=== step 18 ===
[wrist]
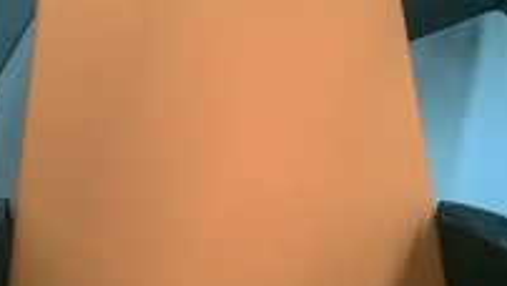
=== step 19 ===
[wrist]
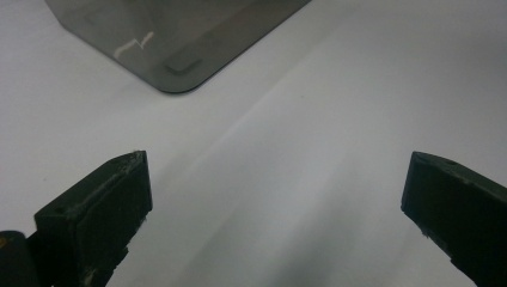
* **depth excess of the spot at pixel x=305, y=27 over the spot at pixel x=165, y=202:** 89 mm
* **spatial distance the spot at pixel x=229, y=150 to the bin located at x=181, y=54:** 98 mm
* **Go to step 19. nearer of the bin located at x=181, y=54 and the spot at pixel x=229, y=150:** the spot at pixel x=229, y=150
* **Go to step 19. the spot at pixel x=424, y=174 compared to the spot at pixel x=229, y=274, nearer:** the spot at pixel x=424, y=174
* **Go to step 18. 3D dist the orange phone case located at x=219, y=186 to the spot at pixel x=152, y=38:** 30 mm
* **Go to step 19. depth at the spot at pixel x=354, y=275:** 120 mm
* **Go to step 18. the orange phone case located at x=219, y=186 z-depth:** 87 mm
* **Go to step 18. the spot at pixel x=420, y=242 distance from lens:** 88 mm
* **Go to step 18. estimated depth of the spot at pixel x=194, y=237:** 83 mm
